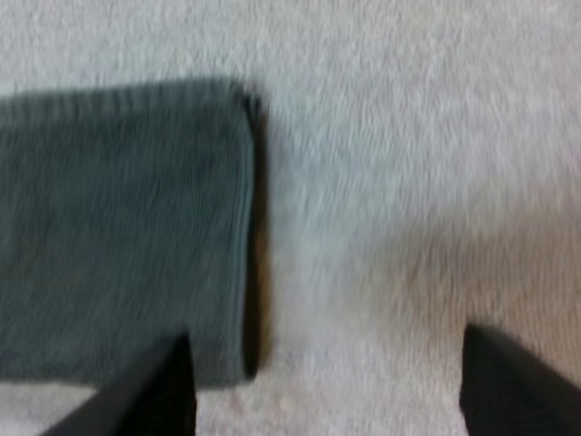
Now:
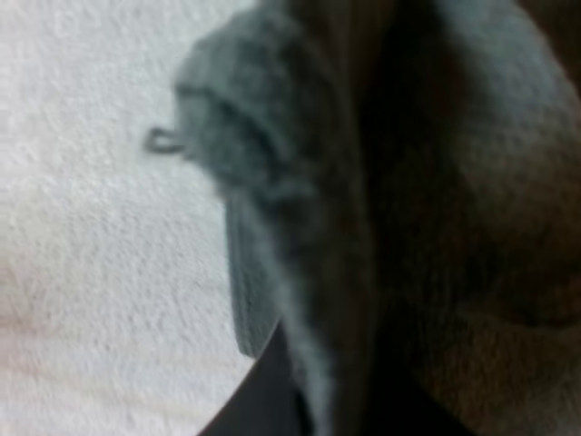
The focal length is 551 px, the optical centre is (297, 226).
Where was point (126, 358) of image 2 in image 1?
out of view
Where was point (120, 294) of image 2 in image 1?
out of view
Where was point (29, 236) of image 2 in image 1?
out of view
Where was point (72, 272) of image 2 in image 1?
out of view
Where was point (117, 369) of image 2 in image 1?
out of view
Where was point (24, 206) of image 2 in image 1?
out of view
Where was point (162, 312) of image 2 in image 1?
out of view
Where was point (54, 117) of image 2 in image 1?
out of view
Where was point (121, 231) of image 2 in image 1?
out of view
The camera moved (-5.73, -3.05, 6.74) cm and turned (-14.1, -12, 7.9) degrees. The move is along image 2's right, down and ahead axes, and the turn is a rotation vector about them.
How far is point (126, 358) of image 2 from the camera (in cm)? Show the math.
Match in image 1: out of view, so can't triangulate
Estimated depth ~ 30.4 cm
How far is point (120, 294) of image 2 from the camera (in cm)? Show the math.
Match in image 1: out of view, so can't triangulate
Estimated depth ~ 29.6 cm
